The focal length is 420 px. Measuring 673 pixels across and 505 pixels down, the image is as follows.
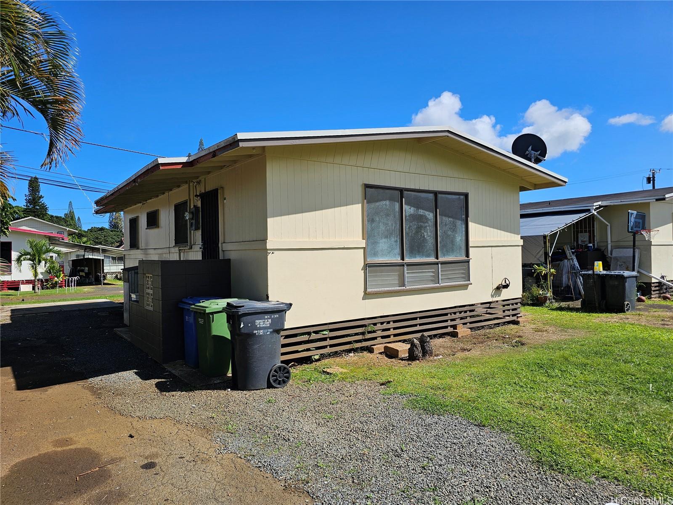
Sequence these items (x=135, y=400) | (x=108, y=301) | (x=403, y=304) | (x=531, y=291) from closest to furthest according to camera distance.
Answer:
(x=135, y=400) < (x=403, y=304) < (x=531, y=291) < (x=108, y=301)

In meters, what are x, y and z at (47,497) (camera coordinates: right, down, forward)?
(-2.15, 1.82, 3.16)

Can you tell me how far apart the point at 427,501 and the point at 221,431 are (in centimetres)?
218

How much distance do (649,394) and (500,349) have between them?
9.47 feet

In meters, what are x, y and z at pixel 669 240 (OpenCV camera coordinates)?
(12.23, -0.44, 15.62)

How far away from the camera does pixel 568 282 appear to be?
15227 mm

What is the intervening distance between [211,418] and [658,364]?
6.28m

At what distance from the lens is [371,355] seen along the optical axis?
7.31 m

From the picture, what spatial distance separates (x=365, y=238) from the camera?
7.55m

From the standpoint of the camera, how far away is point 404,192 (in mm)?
8164

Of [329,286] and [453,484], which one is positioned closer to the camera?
[453,484]

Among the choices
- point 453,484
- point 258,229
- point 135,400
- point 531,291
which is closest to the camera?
point 453,484

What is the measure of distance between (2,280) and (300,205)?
1020 inches

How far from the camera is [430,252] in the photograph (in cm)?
855

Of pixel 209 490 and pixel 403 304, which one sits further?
pixel 403 304

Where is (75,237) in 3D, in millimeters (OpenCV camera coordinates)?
(-26044, -1530, 42312)

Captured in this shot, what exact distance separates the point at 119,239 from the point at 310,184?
64.7 metres

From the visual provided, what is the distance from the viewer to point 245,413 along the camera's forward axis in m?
4.70

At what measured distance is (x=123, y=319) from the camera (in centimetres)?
1184

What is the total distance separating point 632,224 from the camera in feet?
45.6

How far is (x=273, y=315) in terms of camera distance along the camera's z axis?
18.3ft

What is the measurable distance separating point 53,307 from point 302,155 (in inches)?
507

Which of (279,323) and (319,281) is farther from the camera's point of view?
(319,281)
